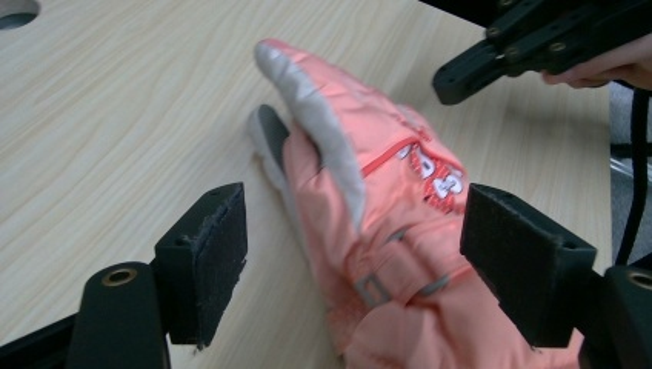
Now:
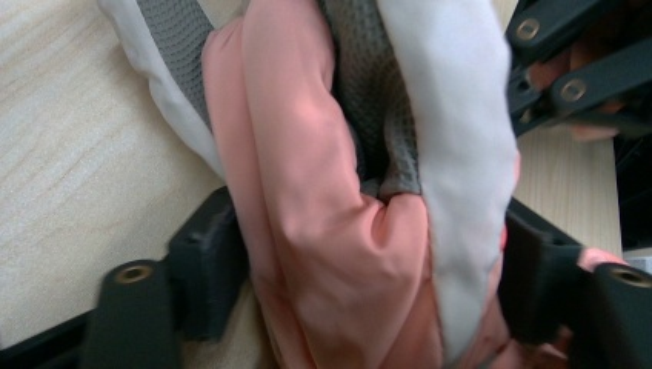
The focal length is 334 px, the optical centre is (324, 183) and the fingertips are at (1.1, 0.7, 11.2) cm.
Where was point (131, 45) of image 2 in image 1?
[256, 148]
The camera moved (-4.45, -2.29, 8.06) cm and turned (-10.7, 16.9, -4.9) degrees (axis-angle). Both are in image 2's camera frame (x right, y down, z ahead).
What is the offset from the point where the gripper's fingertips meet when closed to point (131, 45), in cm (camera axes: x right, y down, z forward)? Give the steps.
In image 1: (256, 148)
Lens distortion: small, but the point shifts too little to triangulate reliably
Depth ~ 7.9 cm
Right of the camera = (x - centre x) * depth / focal length = (131 - 324) * 7.9 / 334 = -4.6 cm
Down from the camera = (y - centre y) * depth / focal length = (45 - 183) * 7.9 / 334 = -3.3 cm
Offset = (right, down, depth) - fingertips = (-4.6, -3.3, 7.9) - (1.1, 0.7, 11.2) = (-5.7, -4.0, -3.3) cm
If I closed now, would that point be between the fingertips? no
